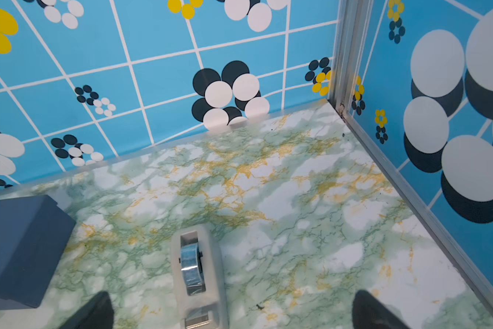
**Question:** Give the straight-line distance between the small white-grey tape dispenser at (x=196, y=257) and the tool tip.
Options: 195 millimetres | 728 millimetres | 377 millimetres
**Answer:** 195 millimetres

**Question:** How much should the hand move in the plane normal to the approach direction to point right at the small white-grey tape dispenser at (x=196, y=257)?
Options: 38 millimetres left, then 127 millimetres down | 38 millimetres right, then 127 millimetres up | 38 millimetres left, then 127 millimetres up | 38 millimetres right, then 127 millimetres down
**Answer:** 38 millimetres left, then 127 millimetres down

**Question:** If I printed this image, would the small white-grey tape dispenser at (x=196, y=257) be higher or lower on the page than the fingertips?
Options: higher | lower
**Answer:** higher

